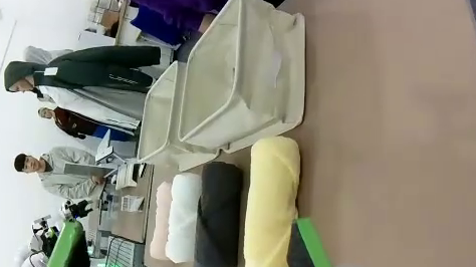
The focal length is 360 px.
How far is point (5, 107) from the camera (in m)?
5.454
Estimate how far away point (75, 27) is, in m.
5.988
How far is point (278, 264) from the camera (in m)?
0.478
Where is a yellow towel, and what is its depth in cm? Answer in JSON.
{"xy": [270, 214], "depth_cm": 50.7}
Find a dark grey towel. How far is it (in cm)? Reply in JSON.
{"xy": [219, 204], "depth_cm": 67.6}
